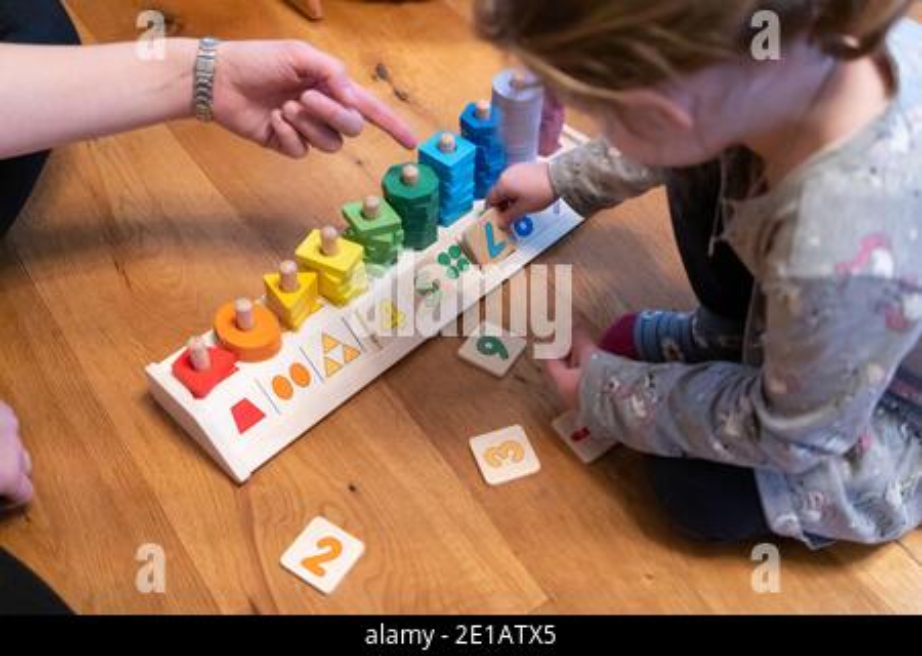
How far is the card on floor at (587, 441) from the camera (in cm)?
99.6
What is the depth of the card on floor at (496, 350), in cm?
106.2
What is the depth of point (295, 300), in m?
0.985
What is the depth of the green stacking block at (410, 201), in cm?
103.1
